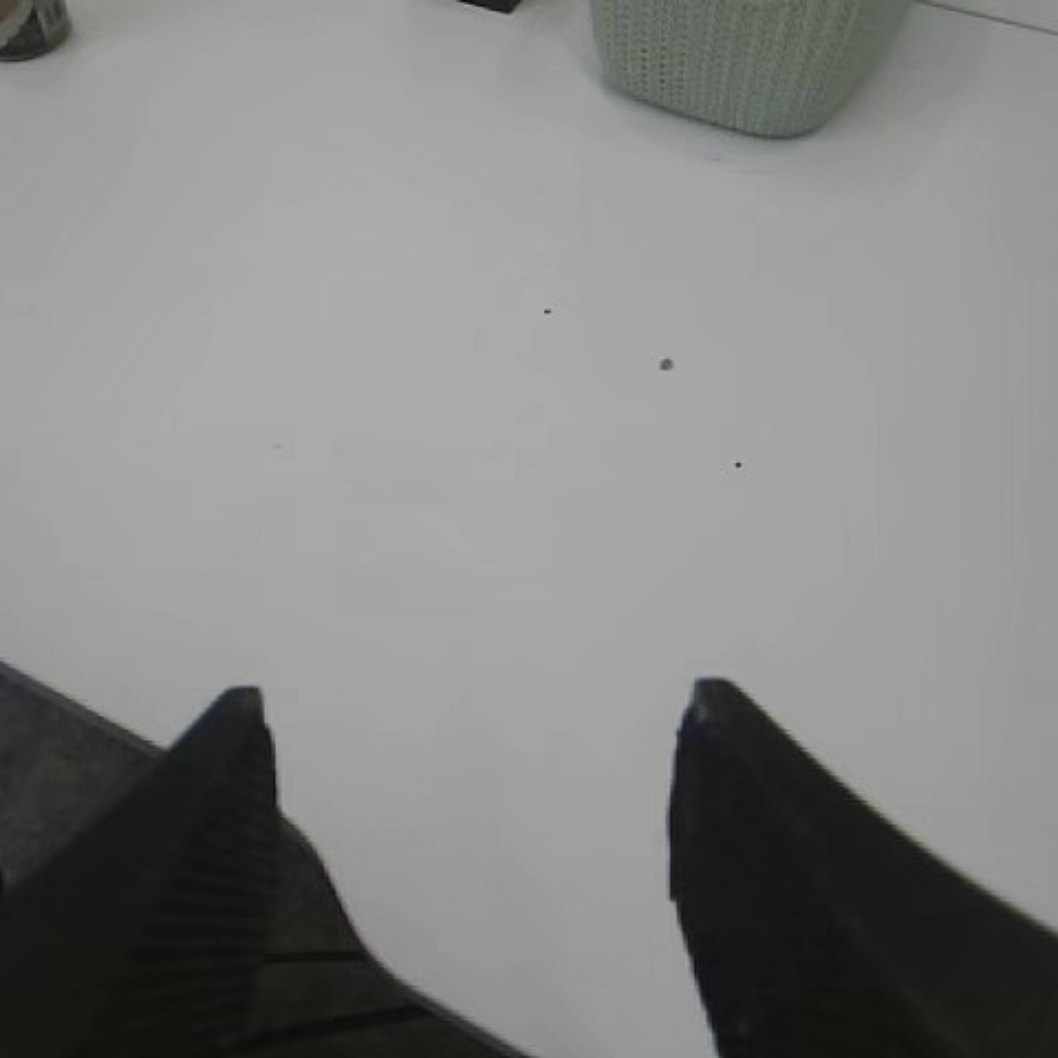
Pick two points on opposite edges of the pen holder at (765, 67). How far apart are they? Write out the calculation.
Real span ~ 12.8 cm
Edges: (605, 68), (871, 68)
Apparent span = 871 - 605 = 266 px
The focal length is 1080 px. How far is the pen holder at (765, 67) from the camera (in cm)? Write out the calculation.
Depth = focal length * real span / apparent span = 1080 * 12.8 / 266 = 52.0 cm
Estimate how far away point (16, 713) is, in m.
1.18
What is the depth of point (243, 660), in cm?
37.4
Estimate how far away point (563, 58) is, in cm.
59.4
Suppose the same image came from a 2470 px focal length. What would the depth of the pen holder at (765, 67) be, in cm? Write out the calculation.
Depth = focal length * real span / apparent span = 2470 * 12.8 / 266 = 118.9 cm
